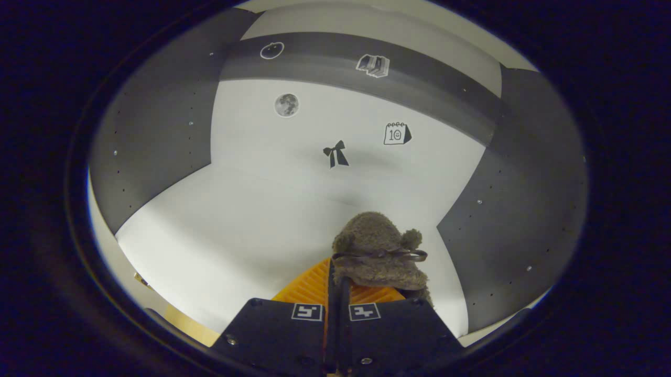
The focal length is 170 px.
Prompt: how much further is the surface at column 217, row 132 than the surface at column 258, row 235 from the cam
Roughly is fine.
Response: Roughly 47mm.

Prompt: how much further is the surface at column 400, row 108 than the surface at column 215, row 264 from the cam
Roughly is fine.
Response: Roughly 62mm.

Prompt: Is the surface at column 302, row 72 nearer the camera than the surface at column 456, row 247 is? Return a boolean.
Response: True

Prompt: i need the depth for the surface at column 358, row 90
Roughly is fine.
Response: About 188mm.

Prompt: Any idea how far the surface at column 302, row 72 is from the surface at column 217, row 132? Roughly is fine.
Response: Just about 196mm.

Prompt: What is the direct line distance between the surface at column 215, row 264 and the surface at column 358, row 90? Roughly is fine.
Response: That's roughly 301mm.

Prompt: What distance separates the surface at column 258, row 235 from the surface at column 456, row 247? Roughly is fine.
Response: Somewhere around 300mm.

